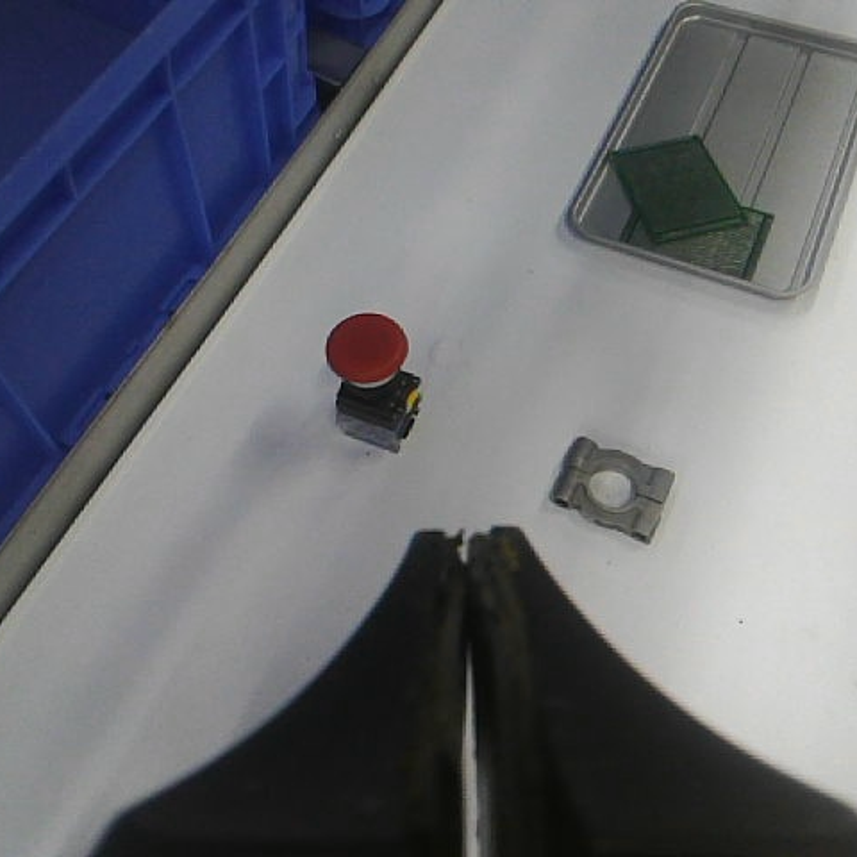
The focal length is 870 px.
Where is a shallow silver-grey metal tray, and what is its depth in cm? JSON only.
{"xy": [777, 97], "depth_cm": 59.1}
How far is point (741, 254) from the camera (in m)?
0.52
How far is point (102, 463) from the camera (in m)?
0.45
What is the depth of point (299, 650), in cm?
41.2
